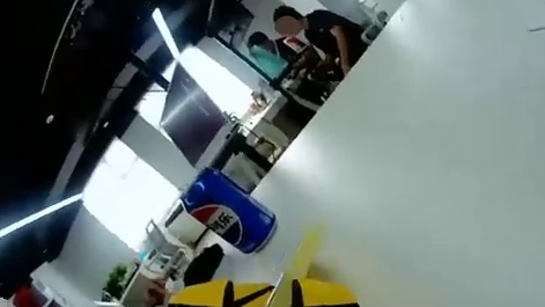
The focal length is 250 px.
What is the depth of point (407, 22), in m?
0.376
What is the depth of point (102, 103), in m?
0.652
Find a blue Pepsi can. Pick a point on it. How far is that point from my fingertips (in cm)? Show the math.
Where the fingertips would meet: pixel (282, 267), depth ≈ 12.8 cm
Blue Pepsi can: pixel (215, 199), depth ≈ 26.5 cm
Forward = object depth - fingertip depth = 26.5 - 12.8 = 13.7 cm
Right of the fingertips ≈ -6.3 cm
Down from the fingertips ≈ -2.0 cm
Straight-line distance = sqrt(forward^2 + right^2 + down^2) = sqrt(13.7^2 + (-6.3)^2 + (-2.0)^2) = 15.2 cm
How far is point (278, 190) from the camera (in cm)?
38.1
